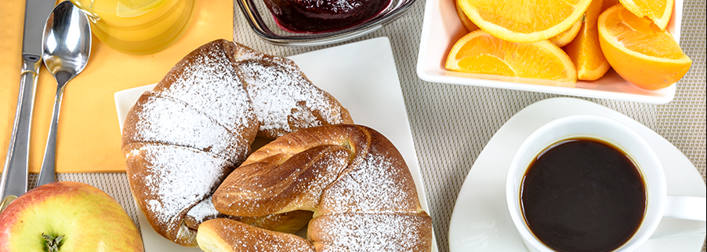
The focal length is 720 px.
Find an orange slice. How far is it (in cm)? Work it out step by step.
Location: (509, 58)
Edge pixels: (450, 50), (574, 66)
Span in the image = sqrt((574 - 450)^2 + (66 - 50)^2) = 125 px
True span: about 6.9 cm
Distance = focal length * true span / span in the image = 720 * 6.9 / 125 = 39.7 cm
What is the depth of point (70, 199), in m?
0.416
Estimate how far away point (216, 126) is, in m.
0.410
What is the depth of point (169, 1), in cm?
45.7
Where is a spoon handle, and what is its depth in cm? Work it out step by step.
Location: (51, 142)
Edge pixels: (44, 184), (61, 83)
Span in the image = sqrt((61 - 44)^2 + (184 - 83)^2) = 102 px
True span: about 6.5 cm
Distance = focal length * true span / span in the image = 720 * 6.5 / 102 = 45.9 cm
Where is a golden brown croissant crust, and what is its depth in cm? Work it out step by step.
Location: (212, 128)
Edge pixels: (132, 194), (292, 62)
Span in the image = sqrt((292 - 132)^2 + (194 - 62)^2) = 207 px
True span: about 11.9 cm
Distance = focal length * true span / span in the image = 720 * 11.9 / 207 = 41.4 cm
